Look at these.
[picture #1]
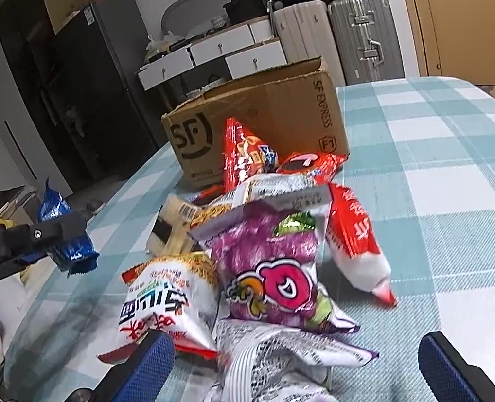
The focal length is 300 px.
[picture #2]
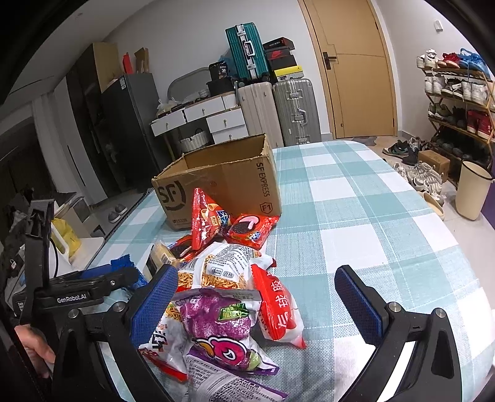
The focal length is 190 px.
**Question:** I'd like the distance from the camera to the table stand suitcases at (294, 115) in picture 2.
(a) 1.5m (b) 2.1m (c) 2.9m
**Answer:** (a)

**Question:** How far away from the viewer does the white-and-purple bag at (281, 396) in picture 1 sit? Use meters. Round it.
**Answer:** 0.1m

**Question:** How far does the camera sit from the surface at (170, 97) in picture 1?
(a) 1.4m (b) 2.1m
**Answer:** (b)

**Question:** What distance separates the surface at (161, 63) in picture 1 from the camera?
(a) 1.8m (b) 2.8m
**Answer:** (a)

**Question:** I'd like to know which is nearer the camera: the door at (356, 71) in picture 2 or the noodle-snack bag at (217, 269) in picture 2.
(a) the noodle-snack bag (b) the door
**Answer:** (a)

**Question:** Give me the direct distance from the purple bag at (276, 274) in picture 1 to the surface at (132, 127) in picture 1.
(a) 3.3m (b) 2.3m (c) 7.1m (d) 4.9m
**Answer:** (b)

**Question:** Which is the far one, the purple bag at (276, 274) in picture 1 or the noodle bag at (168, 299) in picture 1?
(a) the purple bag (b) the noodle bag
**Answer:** (b)

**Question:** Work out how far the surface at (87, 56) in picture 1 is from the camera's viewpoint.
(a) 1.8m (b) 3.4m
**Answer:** (a)

